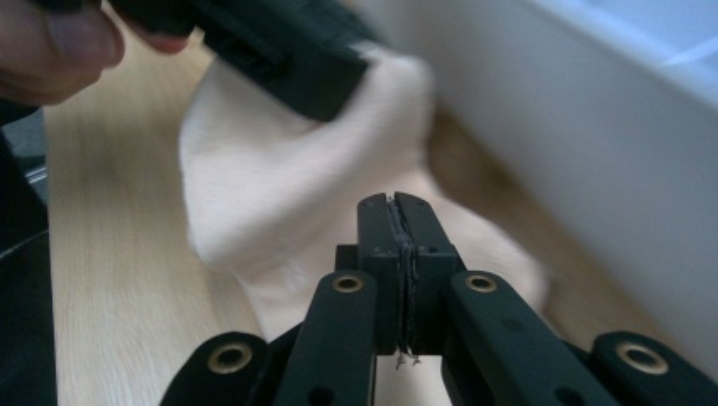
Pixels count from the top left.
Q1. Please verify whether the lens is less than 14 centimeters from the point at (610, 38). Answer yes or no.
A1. Yes.

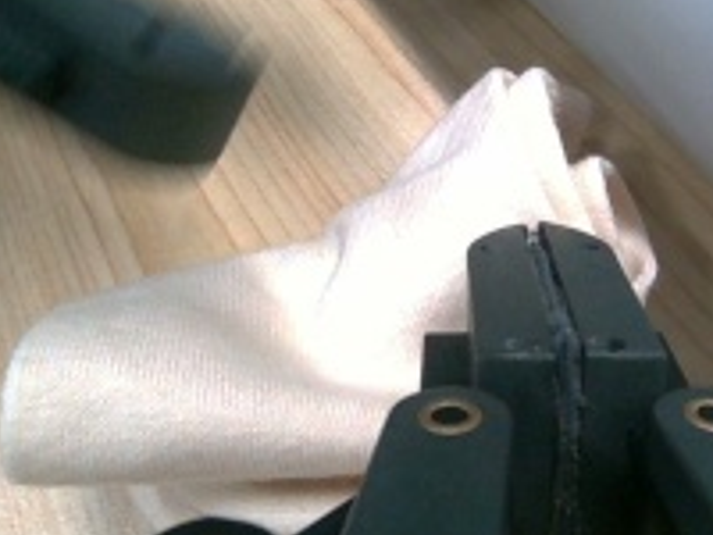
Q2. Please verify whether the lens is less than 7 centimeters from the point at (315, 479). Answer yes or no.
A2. No.

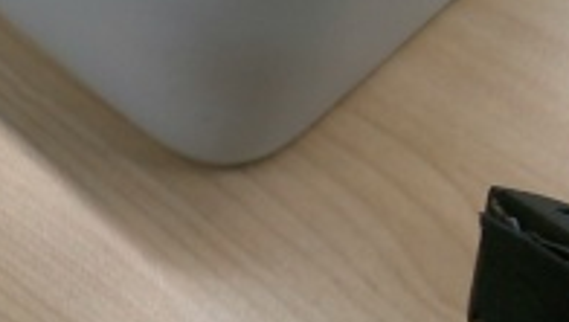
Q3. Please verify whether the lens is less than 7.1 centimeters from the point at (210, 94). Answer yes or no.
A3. No.

